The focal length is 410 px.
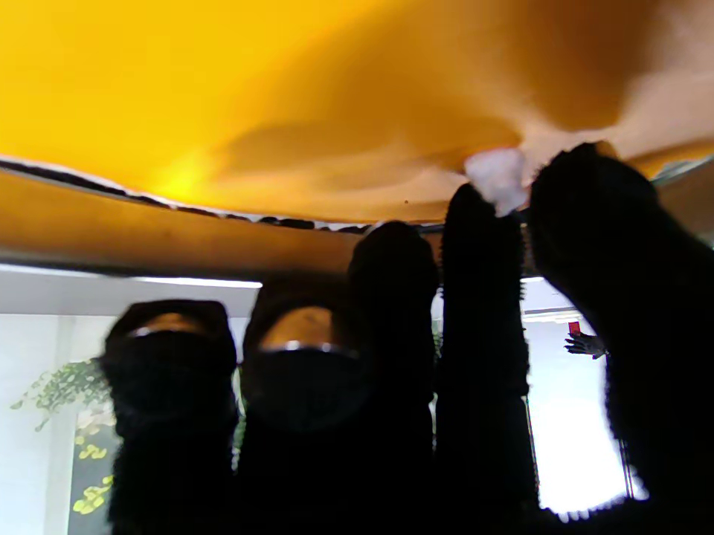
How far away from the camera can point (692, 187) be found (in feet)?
0.312

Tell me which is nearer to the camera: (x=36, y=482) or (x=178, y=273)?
(x=178, y=273)

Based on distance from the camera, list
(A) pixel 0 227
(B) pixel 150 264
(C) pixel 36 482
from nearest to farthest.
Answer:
(A) pixel 0 227, (B) pixel 150 264, (C) pixel 36 482

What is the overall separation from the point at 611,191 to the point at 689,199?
4.7 centimetres

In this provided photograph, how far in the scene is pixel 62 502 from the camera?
1.232 ft

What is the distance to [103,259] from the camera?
0.084m

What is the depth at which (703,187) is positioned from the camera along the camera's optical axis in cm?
9.3

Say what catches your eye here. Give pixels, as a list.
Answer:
- cotton ball (497, 179)

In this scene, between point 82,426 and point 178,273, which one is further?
point 82,426

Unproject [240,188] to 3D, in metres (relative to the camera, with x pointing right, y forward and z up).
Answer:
(-0.027, 0.093, 0.018)

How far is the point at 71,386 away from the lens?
38.5 cm

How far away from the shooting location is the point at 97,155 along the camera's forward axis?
7.2 centimetres

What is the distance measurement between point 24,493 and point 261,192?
43.1 cm

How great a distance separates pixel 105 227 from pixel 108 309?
0.347 meters

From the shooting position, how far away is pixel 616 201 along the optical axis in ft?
0.215

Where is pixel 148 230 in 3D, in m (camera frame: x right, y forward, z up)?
(-0.048, 0.092, 0.008)

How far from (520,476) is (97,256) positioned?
0.099 m

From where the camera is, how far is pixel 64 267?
7.9cm
